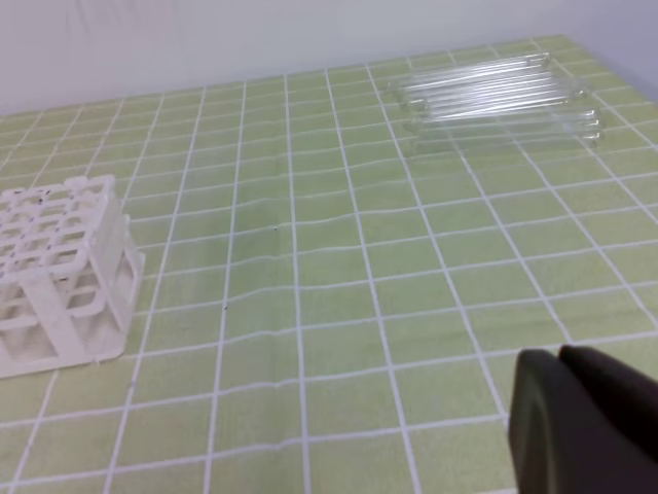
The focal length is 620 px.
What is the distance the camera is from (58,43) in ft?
2.280

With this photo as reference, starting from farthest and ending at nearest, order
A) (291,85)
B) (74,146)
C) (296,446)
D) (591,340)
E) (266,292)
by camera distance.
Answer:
(291,85) → (74,146) → (266,292) → (591,340) → (296,446)

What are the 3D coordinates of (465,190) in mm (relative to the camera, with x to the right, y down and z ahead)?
(109, -55, 465)

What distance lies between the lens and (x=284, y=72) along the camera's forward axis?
2.400ft

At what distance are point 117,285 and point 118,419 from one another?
82mm

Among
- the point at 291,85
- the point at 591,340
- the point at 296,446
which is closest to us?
the point at 296,446

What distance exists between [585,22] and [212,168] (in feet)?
1.576

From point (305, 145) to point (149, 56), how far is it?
0.871 ft

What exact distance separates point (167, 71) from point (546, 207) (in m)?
0.475

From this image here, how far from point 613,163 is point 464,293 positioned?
0.635 feet

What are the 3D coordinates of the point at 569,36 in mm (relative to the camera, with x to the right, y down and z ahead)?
(286, -260, 720)

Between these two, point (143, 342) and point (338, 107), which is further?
point (338, 107)

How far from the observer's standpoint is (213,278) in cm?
41.2

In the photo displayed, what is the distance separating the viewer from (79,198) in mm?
384

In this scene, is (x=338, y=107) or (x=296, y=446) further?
(x=338, y=107)

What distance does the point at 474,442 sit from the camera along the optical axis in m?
0.283

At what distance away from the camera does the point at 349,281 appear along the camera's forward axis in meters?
0.391

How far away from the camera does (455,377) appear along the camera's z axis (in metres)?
0.315

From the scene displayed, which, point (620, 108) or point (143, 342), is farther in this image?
point (620, 108)

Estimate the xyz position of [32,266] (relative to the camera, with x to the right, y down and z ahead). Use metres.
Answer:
(-0.150, 0.001, 0.330)

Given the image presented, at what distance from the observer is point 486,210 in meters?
0.439

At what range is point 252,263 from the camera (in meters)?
0.420

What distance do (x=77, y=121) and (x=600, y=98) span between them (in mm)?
526
